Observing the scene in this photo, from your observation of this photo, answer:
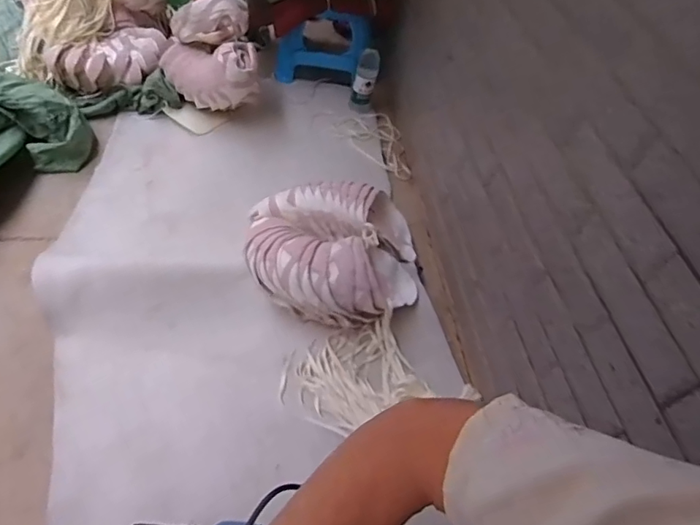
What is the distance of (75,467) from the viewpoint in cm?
83.2

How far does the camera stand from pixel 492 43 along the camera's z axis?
3.330ft

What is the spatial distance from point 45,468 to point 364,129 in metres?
1.162

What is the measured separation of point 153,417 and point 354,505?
0.716 m

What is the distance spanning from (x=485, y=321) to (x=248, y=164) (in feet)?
2.513

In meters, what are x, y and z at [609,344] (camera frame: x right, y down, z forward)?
(0.331, 0.104, 0.667)

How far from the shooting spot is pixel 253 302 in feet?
3.517

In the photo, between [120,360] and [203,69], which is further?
[203,69]

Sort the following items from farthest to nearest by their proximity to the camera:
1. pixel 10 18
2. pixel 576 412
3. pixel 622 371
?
pixel 10 18, pixel 576 412, pixel 622 371

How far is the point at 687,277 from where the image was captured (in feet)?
1.824

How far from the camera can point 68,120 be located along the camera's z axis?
4.052ft

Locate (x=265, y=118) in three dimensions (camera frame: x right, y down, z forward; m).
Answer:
(-0.258, -0.437, 1.485)

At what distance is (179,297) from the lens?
1055 mm

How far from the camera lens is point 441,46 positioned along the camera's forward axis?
1.242 meters

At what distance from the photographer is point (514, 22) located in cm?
94.0

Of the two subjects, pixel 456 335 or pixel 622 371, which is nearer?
pixel 622 371

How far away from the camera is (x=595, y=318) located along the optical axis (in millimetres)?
689

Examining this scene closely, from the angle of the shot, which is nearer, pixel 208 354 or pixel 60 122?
pixel 208 354

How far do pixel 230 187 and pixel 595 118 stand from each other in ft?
2.924

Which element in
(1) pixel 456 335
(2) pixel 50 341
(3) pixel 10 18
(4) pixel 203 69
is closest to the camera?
(2) pixel 50 341

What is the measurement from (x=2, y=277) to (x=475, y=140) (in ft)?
3.439

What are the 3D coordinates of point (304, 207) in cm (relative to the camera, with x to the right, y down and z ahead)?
(-10.4, -12.4, 110.6)

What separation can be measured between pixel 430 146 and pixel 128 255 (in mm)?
783
